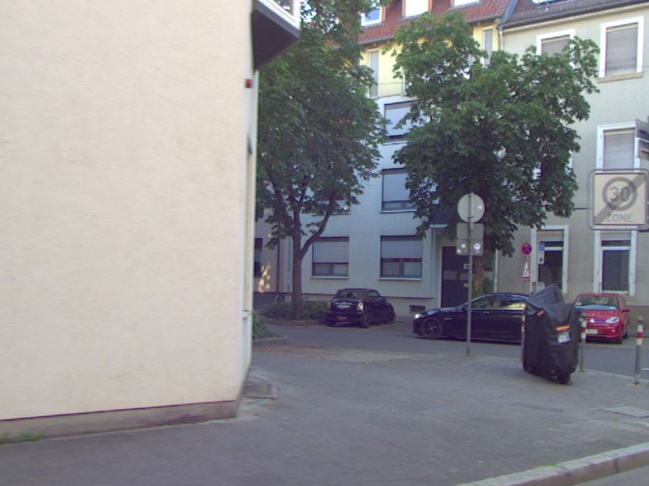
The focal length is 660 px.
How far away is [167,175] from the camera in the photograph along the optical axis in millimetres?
6264

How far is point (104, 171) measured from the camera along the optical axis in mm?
5894

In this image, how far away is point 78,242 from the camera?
18.8ft

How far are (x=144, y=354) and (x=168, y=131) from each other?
2.04 m

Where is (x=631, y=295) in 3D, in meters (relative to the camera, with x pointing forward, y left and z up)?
(25.58, -11.52, -1.95)

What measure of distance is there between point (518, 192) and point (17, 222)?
20.5 m

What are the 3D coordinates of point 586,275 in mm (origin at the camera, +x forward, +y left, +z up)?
(26434, -10174, -1274)

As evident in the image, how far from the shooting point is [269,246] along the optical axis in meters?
33.8

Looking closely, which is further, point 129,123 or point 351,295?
point 351,295

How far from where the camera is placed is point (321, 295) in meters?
28.7

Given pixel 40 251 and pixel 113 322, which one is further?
pixel 113 322

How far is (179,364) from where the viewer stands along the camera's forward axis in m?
6.28

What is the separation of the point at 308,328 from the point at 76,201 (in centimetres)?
1543

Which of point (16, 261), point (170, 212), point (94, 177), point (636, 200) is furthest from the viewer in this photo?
point (636, 200)

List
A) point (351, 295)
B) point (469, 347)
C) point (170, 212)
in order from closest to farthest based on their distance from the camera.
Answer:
point (170, 212), point (469, 347), point (351, 295)

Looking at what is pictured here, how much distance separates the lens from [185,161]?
642 cm

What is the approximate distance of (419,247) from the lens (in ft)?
97.9

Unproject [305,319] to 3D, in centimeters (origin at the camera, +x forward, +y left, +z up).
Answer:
(2540, 79, -286)

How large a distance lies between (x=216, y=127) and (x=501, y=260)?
2312 cm

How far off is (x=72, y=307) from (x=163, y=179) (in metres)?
1.43

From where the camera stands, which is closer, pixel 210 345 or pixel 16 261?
pixel 16 261

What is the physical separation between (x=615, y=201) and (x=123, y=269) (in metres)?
5.53

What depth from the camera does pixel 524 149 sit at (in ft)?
68.4
